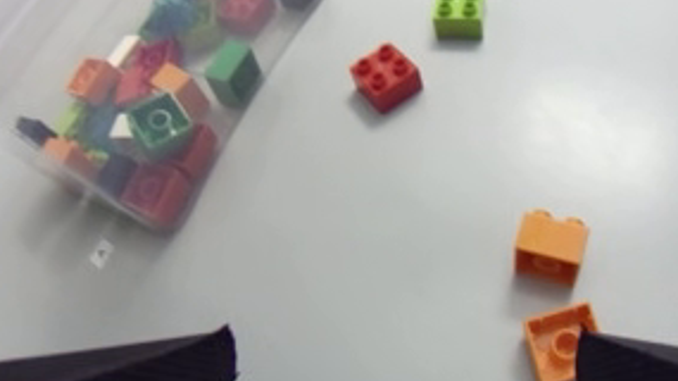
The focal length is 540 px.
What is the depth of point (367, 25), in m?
0.37
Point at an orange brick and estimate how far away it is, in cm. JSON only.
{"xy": [550, 241], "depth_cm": 23.7}
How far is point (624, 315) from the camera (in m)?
0.24
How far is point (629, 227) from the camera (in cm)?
26.4
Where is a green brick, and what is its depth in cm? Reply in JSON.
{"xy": [231, 75], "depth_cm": 31.9}
